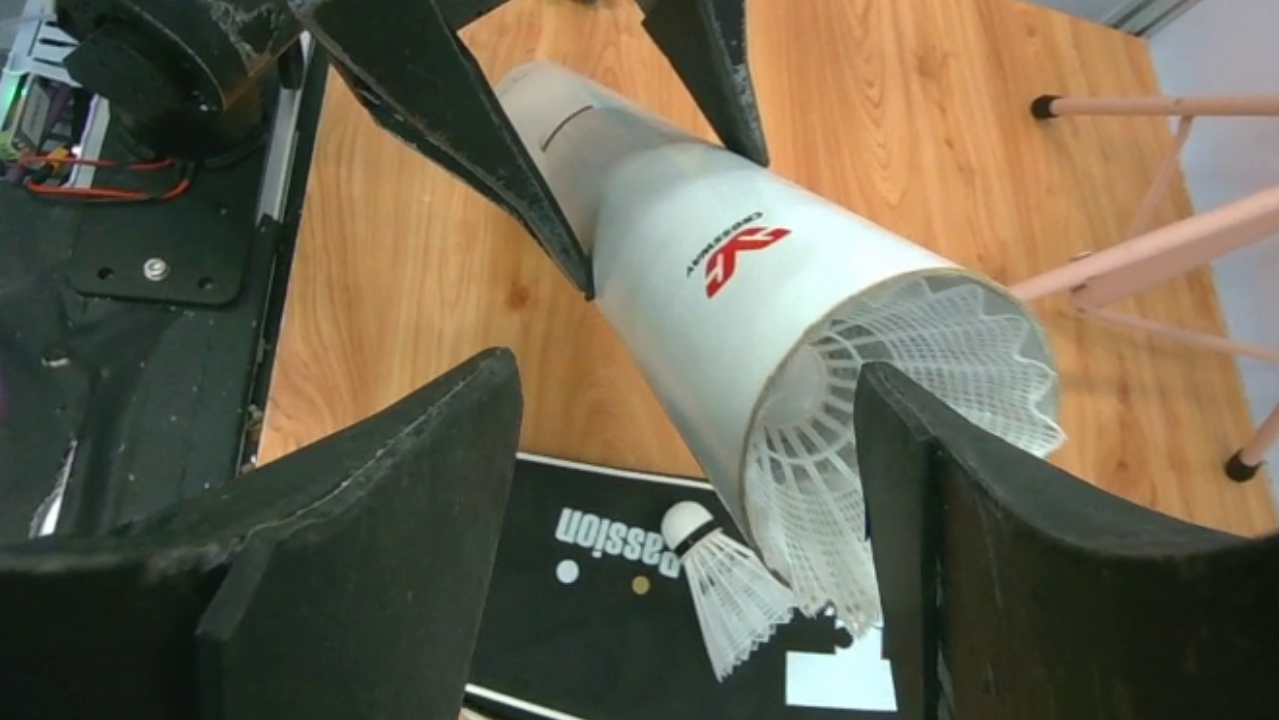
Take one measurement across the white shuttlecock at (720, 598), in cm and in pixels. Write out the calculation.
Actual size ≈ 7.4 cm
Edge pixels: (664, 536), (761, 643)
Size in pixels = sqrt((761 - 664)^2 + (643 - 536)^2) = 144 px
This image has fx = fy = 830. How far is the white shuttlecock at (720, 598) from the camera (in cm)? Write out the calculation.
Depth = focal length * actual size / size in pixels = 830 * 7.4 / 144 = 42.7 cm
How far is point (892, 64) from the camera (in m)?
0.654
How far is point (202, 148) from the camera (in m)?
0.396
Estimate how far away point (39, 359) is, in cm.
36.0
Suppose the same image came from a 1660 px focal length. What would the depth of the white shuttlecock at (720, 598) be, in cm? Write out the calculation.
Depth = focal length * actual size / size in pixels = 1660 * 7.4 / 144 = 85.3 cm
